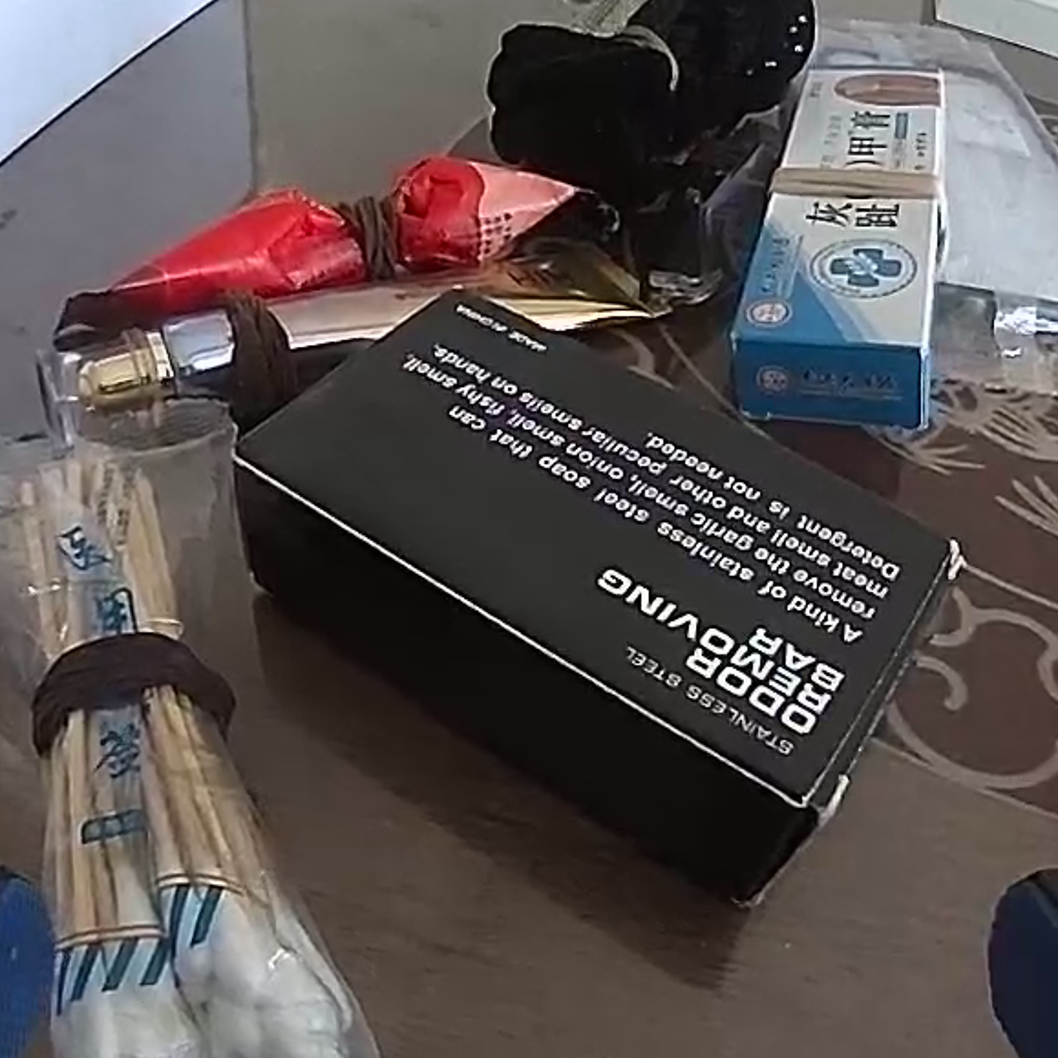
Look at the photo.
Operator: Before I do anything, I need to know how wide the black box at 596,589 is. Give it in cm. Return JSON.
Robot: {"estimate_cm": 6.6}
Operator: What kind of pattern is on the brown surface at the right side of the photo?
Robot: Light curling, floral-like swirls
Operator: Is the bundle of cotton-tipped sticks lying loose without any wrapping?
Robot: No, the sticks are inside a clear plastic bag.
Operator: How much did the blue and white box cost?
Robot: Can't tell from the photo
